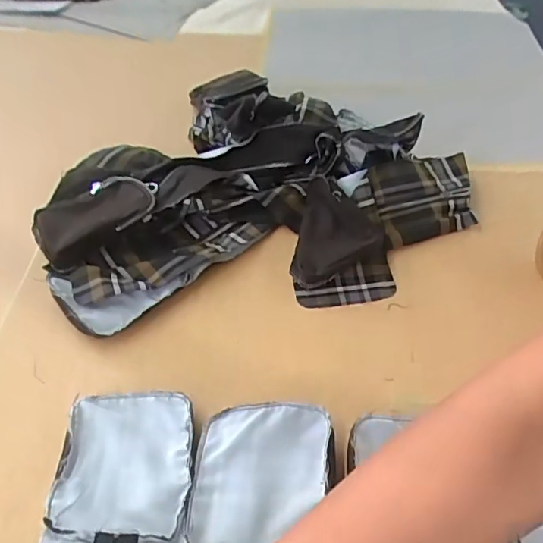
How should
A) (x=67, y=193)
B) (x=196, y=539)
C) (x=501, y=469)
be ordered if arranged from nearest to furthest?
1. (x=501, y=469)
2. (x=196, y=539)
3. (x=67, y=193)

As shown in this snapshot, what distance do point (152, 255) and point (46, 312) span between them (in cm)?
13.2

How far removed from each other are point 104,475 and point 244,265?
269mm

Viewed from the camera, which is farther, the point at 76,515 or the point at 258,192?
the point at 258,192

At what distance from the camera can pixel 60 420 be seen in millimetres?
481

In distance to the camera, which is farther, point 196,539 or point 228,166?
point 228,166

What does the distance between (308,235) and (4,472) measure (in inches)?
15.04

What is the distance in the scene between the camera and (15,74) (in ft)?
3.307

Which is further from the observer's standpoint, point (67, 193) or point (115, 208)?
point (67, 193)

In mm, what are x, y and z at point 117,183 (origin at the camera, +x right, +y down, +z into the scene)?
(-188, -107, 625)

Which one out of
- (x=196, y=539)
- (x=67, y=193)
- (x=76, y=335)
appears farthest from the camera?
(x=67, y=193)

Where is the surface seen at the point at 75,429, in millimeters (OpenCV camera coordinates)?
(-174, 141, 456)

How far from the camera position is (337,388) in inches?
19.87

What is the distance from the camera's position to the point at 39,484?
0.445 meters

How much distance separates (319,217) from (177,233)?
0.582 feet

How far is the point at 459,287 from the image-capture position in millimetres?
597

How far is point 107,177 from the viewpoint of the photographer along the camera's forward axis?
2.098 feet

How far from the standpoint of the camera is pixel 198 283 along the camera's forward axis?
572mm

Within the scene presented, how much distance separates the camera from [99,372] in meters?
0.510

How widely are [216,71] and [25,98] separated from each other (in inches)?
15.98

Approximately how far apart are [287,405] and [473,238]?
13.64 inches

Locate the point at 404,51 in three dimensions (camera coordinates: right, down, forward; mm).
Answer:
(304, -503, 1171)

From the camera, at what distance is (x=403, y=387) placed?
505 millimetres
